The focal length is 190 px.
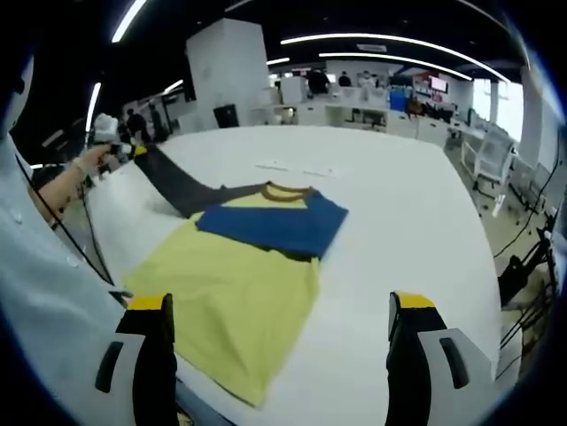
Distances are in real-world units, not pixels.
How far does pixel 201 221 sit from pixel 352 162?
1.605 feet

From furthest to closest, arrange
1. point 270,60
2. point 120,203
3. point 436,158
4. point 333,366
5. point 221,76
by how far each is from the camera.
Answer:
point 270,60
point 221,76
point 120,203
point 436,158
point 333,366

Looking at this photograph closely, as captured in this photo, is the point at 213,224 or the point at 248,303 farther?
the point at 213,224

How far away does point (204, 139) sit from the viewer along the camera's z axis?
1203 millimetres

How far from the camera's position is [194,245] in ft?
1.20

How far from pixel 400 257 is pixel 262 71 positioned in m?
3.70

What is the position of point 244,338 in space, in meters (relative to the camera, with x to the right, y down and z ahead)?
(-0.046, 0.162, 0.203)

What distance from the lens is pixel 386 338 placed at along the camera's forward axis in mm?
175

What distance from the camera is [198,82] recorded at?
101.82 inches

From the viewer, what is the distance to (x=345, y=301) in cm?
23.4

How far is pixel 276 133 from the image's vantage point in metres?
0.98

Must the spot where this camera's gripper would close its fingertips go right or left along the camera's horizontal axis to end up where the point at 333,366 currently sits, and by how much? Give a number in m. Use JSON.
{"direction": "right", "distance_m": 0.053}

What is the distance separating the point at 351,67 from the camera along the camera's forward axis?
443.2 cm

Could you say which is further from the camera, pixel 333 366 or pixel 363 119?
pixel 363 119

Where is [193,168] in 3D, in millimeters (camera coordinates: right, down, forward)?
(-380, -200, 748)

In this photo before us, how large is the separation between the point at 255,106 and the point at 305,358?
3.03 meters

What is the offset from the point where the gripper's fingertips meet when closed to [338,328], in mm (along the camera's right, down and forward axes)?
(65, 95, 77)

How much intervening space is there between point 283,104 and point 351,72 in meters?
4.42

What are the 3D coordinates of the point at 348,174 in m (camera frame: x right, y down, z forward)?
(0.200, -0.115, 0.518)

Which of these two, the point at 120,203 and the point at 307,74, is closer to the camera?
the point at 120,203

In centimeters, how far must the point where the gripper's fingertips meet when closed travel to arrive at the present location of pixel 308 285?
14.8

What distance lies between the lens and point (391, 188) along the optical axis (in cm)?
43.5

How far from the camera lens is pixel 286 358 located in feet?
0.60

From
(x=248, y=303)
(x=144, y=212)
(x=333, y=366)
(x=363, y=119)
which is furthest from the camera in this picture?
(x=363, y=119)

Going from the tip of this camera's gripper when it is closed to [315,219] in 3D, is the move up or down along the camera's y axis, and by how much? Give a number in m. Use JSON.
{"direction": "up", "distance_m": 0.044}

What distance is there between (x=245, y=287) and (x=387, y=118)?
7.410 feet

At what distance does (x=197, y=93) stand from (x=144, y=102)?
279.9 cm
